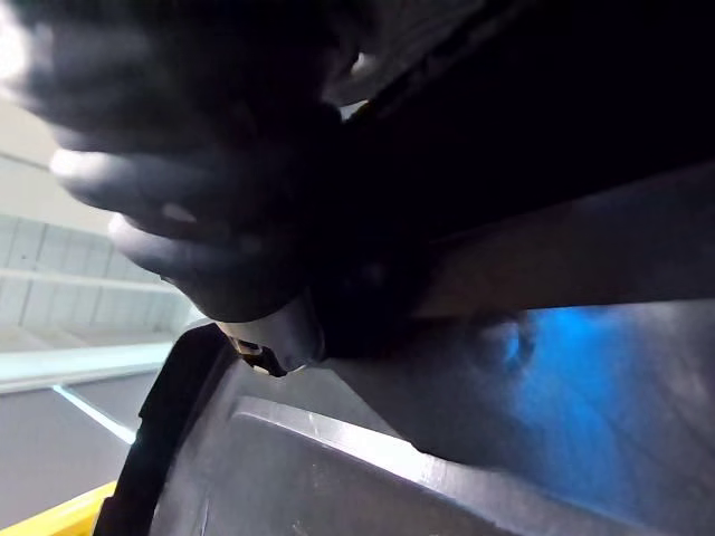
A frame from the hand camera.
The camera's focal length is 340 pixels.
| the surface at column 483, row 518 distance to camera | 0.070 metres. |
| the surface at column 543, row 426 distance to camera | 0.068 metres. |
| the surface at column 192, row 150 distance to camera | 0.048 metres. |
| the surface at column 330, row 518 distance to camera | 0.097 metres. |
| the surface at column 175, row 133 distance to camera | 0.046 metres. |
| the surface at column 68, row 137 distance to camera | 0.048 metres. |
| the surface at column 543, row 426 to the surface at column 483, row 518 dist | 0.023 metres. |
